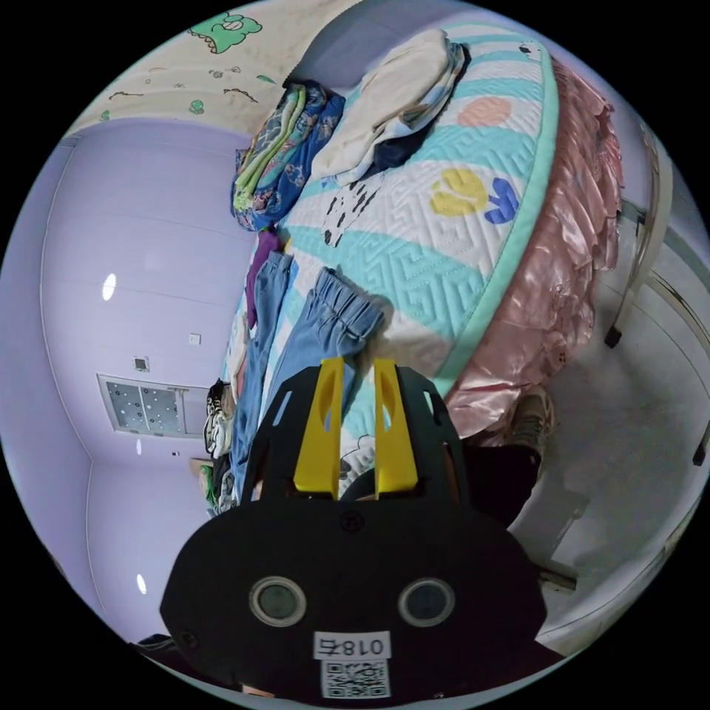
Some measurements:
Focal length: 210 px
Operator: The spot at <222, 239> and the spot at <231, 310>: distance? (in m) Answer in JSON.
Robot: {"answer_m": 0.687}
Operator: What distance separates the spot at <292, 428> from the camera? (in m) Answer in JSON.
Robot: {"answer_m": 0.077}
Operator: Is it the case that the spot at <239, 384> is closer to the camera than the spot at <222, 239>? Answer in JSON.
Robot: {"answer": true}
